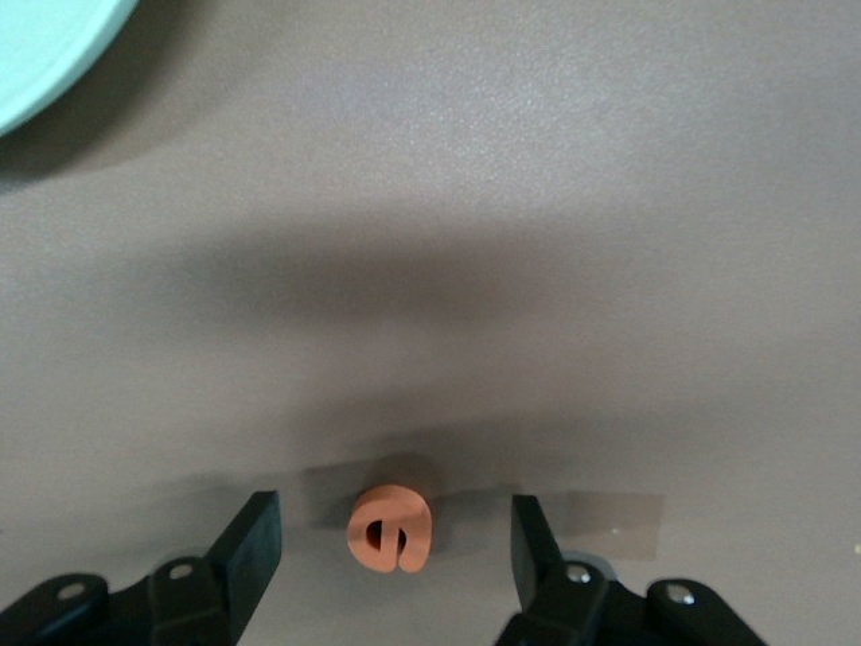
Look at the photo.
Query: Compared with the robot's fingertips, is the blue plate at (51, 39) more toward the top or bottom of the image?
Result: top
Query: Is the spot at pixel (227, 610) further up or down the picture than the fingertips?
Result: down
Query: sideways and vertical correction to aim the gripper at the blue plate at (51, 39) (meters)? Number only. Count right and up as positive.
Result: -0.079, +0.131
